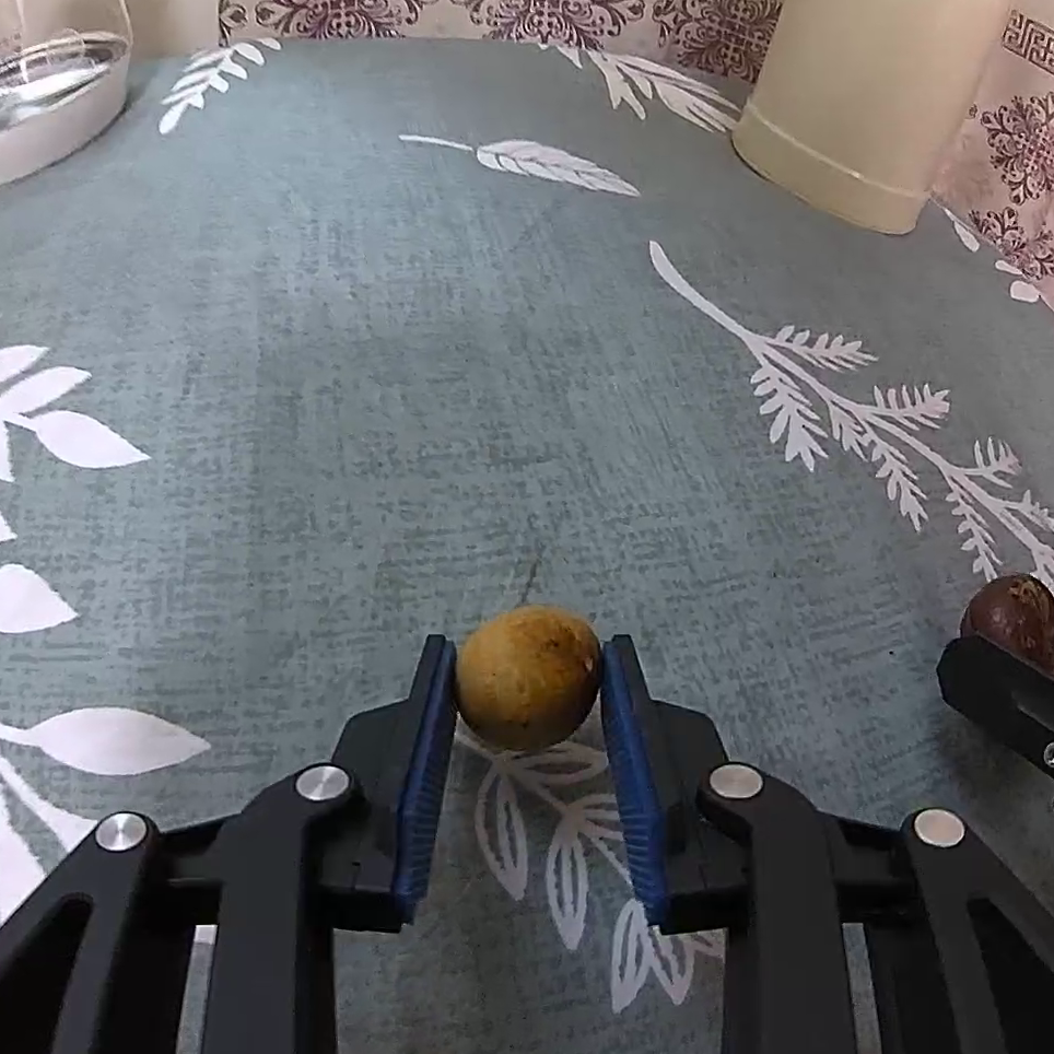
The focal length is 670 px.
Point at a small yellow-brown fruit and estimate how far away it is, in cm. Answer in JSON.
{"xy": [528, 690], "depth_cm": 10.7}
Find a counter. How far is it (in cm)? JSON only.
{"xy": [335, 385], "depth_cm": 18.1}
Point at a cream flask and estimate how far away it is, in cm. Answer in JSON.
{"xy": [879, 35], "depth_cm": 24.3}
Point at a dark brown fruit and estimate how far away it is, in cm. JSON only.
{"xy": [1010, 619], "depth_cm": 12.3}
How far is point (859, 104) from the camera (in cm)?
27.4
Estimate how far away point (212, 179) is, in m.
0.242
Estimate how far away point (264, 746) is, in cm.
12.0
